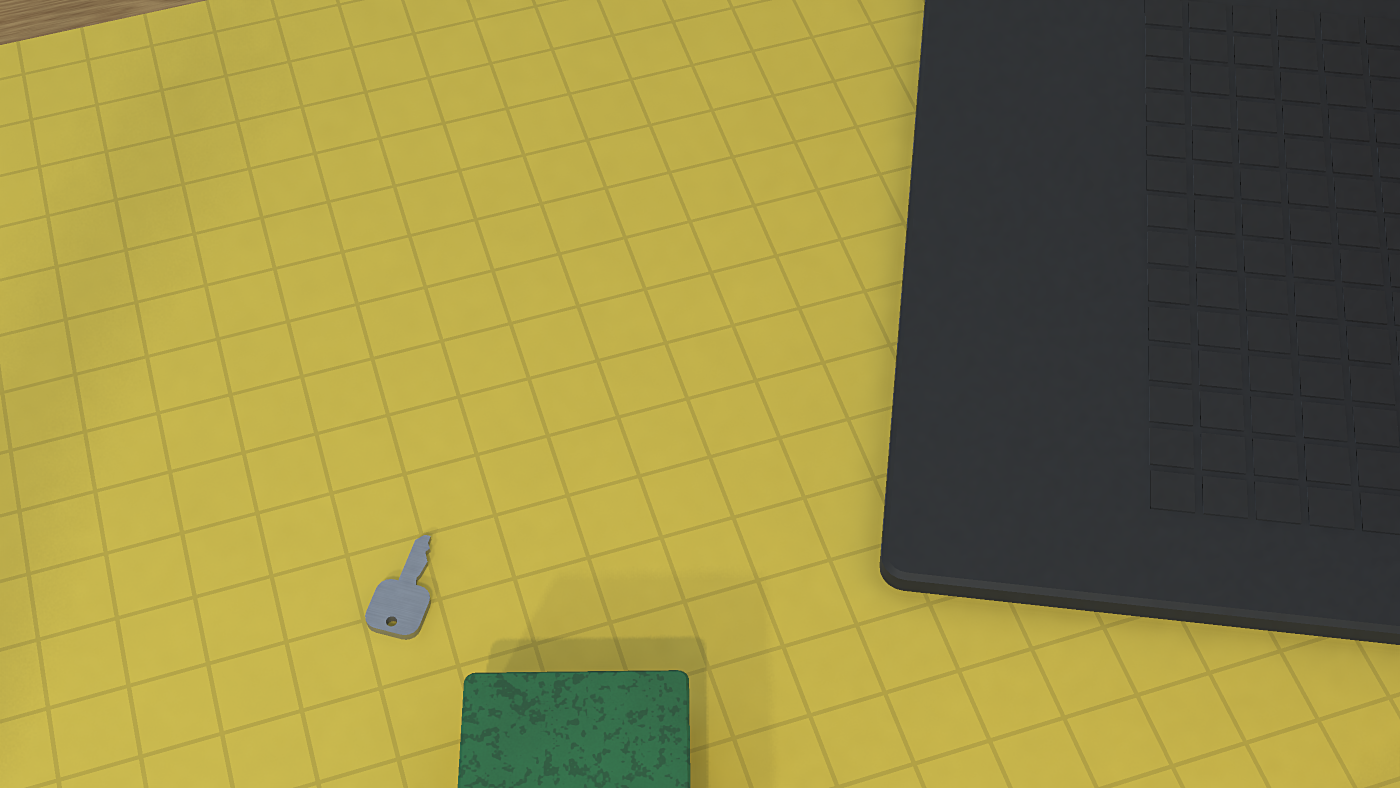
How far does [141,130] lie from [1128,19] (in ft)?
1.404

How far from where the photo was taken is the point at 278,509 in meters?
0.710

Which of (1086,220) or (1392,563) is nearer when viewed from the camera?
(1392,563)

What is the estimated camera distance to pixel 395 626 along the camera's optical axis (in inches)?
26.73

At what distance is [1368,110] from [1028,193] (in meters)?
0.155

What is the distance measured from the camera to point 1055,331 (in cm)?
74.3

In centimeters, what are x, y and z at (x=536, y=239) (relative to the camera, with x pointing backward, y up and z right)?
(-78.3, 6.3, -6.7)

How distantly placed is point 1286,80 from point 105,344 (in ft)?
1.639

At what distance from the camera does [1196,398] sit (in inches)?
28.56

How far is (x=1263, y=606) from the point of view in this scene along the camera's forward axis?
676 millimetres

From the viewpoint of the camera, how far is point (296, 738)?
25.94 inches

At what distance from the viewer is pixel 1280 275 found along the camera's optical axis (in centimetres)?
75.8

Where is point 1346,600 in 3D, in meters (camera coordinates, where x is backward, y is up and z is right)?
(-0.677, -0.073, 0.228)

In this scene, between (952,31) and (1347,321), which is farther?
(952,31)

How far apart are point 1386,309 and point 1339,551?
4.53 inches

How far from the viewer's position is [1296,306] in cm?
74.9

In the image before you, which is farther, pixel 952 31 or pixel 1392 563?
pixel 952 31
